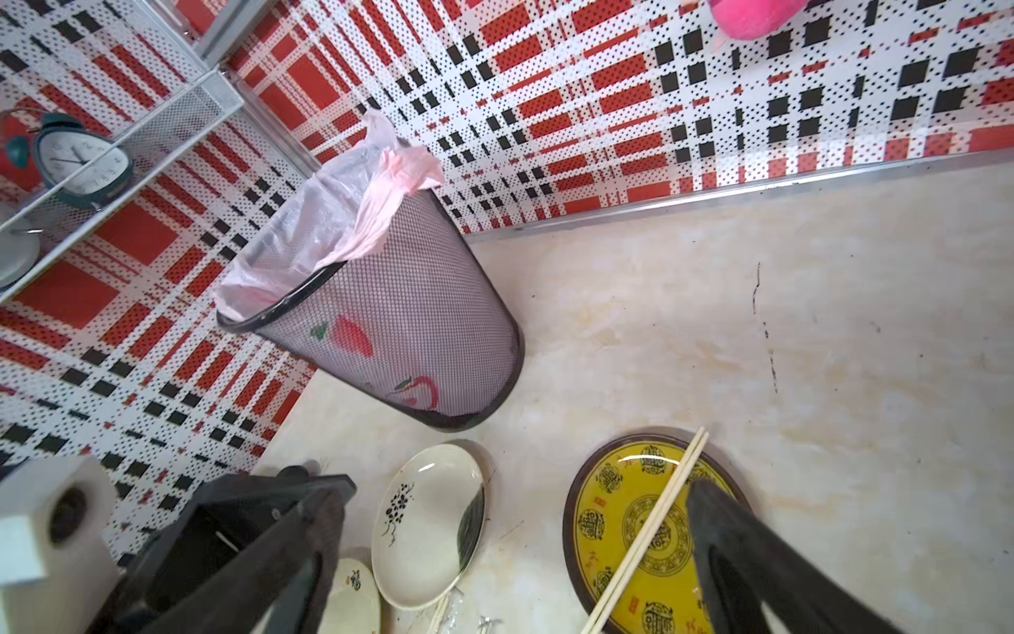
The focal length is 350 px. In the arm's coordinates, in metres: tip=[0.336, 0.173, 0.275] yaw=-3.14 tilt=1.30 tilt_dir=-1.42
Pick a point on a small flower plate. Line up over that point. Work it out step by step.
Small flower plate: at (433, 520)
Going straight down, the gripper lands: below the picture
Gap right in the picture ≈ -0.239 m
Gap up in the picture ≈ 0.102 m
Picture right, in the arm's axes = (cos(yaw), sin(yaw)) = (cos(-3.14), sin(-3.14)) = (-1.000, -0.002)
Picture up, in the arm's axes = (-sin(yaw), cos(yaw)) = (0.002, -1.000)
Move = gap right × picture right + gap up × picture up = -0.239 × (-1.000, -0.002) + 0.102 × (0.002, -1.000) = (0.239, -0.102) m
New position = tip + move = (0.336, 0.173) + (0.239, -0.102) = (0.575, 0.071) m
Length of the move = √(0.239² + (-0.102)²) = 0.260 m
Lined up to begin with (within 0.02 m)? 0.260 ≥ 0.02, so no
